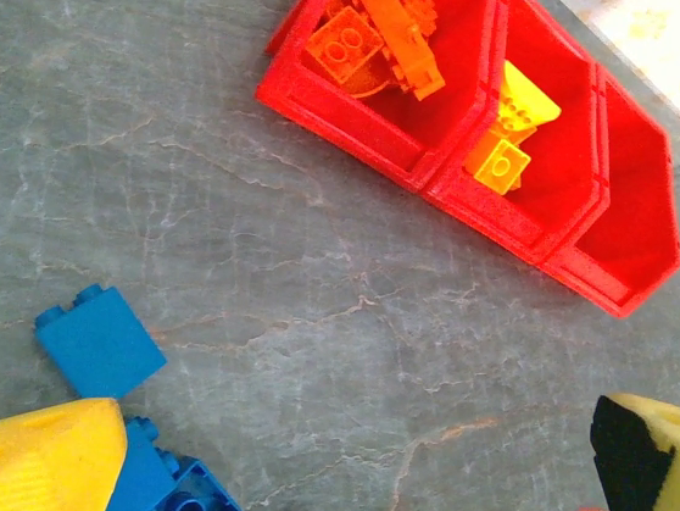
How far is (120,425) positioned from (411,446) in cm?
23.0

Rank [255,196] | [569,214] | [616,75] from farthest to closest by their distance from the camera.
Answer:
[616,75] → [569,214] → [255,196]

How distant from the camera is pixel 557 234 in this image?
1.133ft

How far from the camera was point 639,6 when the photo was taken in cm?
59.2

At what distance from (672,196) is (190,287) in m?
0.41

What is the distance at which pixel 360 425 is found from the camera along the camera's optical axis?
277 mm

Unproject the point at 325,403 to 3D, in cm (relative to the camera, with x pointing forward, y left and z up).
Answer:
(26.9, 0.8, -8.2)

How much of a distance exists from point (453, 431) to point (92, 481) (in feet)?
0.88

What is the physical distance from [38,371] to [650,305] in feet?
1.81

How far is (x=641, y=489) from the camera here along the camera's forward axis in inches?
3.08

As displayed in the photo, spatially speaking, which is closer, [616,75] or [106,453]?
[106,453]

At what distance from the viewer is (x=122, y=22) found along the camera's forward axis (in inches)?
10.00

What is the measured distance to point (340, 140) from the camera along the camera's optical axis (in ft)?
0.92

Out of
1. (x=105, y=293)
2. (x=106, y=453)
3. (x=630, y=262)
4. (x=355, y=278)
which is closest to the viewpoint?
(x=106, y=453)

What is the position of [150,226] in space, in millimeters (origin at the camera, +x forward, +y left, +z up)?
(238, 94, 15)

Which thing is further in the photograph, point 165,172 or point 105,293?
point 165,172

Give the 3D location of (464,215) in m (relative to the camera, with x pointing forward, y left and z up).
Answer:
(0.323, -0.085, 0.027)

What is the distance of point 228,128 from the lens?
0.902ft

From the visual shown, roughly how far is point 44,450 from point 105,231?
0.17 metres

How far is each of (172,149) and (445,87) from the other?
179mm

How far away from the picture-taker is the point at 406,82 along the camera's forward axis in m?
0.29

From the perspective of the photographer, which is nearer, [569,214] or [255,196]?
[255,196]

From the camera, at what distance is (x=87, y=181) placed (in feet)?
0.74
